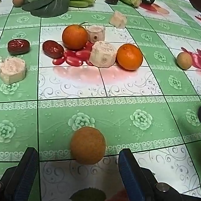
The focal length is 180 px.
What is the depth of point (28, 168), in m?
0.10
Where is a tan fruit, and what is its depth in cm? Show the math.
Position in the image: (88, 145)
Edges: (88, 126), (88, 164)
Size in pixels = 164 − 126 = 38 px
True size ≈ 2.8 cm
Depth = focal length × true size ÷ size in pixels = 180 × 2.8 ÷ 38 = 13.3 cm
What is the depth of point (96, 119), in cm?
16.0
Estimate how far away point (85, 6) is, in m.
0.30
